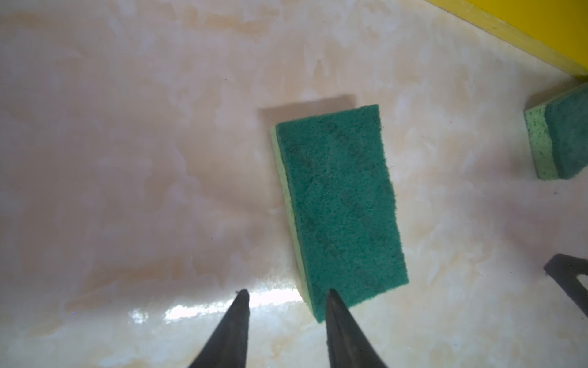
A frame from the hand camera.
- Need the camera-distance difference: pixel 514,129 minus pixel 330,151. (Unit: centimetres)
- 7.5 centimeters
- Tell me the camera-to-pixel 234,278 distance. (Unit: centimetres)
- 13.0 centimeters
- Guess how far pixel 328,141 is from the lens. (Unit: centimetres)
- 12.5 centimeters
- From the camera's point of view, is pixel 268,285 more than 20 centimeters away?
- No
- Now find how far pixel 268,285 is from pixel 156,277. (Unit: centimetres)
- 6.7 centimeters
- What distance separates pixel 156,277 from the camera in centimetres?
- 11.9 centimeters
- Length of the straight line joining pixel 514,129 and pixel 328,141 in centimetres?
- 21.2 centimeters
